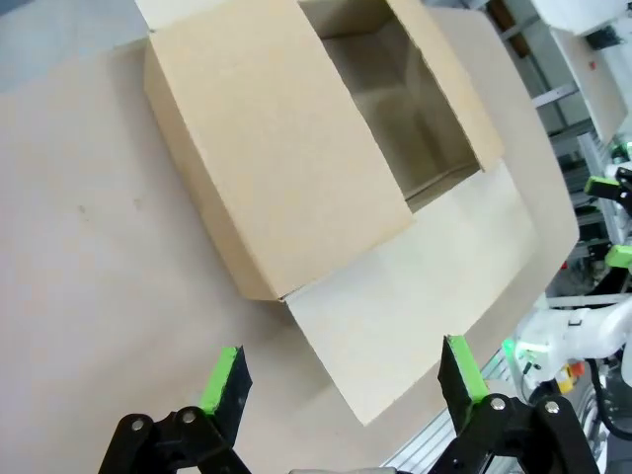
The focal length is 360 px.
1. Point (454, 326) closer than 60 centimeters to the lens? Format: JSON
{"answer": true}
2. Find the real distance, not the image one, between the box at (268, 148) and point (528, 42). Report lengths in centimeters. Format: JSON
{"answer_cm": 321.6}
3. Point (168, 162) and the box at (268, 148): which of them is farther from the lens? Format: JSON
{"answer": "point (168, 162)"}
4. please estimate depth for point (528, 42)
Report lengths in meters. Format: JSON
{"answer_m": 2.308}
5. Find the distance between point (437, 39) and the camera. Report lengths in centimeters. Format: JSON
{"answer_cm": 37.0}
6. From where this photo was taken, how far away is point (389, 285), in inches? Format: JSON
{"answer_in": 12.2}
